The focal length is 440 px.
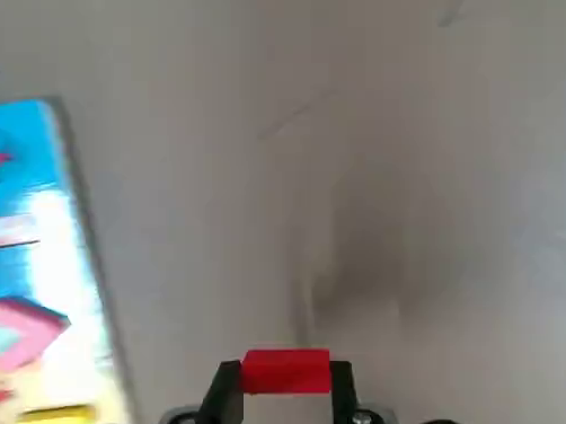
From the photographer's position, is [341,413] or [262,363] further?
[262,363]

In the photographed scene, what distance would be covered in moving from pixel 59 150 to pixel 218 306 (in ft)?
0.314

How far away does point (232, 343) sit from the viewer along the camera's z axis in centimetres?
19.9

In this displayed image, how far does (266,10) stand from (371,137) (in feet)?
0.217

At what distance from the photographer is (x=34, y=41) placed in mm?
190

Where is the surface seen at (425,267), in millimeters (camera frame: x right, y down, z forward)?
(62, 24, 186)

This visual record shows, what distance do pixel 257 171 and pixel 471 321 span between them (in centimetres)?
11.5

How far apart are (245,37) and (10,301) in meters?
0.156

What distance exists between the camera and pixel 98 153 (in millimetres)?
194

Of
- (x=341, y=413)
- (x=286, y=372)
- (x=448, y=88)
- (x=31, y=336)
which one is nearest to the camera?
(x=341, y=413)

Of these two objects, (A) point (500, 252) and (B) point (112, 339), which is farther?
(B) point (112, 339)

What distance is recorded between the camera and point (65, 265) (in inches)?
7.84

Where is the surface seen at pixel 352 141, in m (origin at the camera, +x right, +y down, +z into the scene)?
(0.029, -0.029, 0.182)

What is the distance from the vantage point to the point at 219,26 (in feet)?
0.596

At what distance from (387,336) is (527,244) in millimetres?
73

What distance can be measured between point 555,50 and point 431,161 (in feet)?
0.214

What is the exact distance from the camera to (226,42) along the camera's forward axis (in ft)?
0.597

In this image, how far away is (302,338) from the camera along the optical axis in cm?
19.6

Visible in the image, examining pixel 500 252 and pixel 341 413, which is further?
pixel 500 252

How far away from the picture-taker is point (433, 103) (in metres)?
0.176

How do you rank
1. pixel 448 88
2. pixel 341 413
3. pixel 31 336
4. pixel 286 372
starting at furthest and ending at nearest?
pixel 31 336 > pixel 448 88 > pixel 286 372 > pixel 341 413

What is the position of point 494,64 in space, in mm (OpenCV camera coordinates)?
(85, -59, 172)

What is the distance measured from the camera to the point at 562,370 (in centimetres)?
18.5
